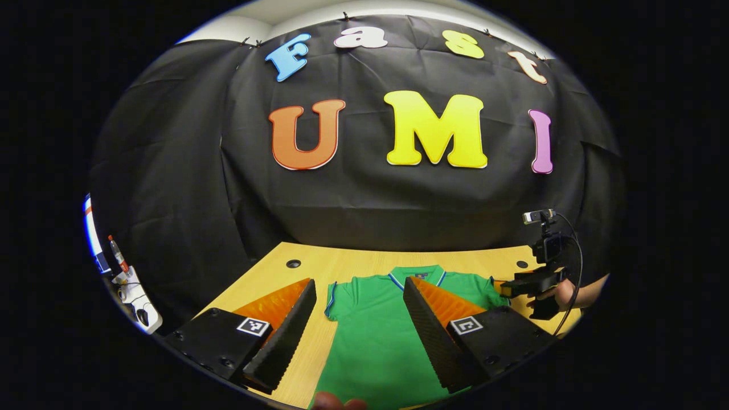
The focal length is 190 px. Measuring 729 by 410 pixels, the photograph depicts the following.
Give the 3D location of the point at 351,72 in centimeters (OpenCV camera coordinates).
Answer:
(-4.2, -56.1, 47.7)

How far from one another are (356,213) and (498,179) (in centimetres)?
51.6

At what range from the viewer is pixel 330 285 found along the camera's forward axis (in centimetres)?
45.9

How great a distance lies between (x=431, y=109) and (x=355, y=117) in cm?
25.5

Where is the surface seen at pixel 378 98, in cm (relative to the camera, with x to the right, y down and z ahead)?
(5.2, -41.4, 49.5)

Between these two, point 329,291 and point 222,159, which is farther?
point 222,159

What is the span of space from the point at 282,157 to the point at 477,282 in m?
0.790

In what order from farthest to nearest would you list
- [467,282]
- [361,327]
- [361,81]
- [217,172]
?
[217,172], [361,81], [467,282], [361,327]

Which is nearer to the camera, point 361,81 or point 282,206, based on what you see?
point 361,81

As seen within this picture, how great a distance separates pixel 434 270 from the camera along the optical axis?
0.494 metres

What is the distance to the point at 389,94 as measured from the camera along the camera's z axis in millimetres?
479

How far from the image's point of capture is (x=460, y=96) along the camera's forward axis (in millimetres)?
433

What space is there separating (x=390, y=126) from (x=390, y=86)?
6.77 inches

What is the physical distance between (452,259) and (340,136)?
0.601 meters

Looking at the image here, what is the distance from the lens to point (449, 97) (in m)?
0.445

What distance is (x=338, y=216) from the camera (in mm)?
636

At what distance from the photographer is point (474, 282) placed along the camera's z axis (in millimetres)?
400

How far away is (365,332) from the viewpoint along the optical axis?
298 mm

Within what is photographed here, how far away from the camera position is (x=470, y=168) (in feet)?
1.686

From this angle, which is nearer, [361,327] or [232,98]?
[361,327]

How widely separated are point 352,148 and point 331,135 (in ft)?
0.306

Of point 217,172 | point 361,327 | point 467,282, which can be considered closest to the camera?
point 361,327

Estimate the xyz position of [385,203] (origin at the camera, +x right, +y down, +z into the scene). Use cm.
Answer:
(7.6, -2.5, 59.4)
